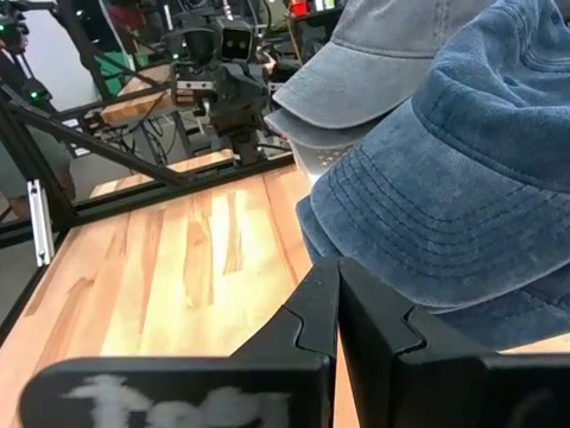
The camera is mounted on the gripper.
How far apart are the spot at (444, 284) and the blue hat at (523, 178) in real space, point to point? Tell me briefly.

roughly 59 mm

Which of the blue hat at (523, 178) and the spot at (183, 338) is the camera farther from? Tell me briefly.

The spot at (183, 338) is further away.

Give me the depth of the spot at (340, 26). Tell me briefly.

It's 348 mm away.

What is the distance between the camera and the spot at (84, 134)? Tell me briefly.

It's about 703 mm away.

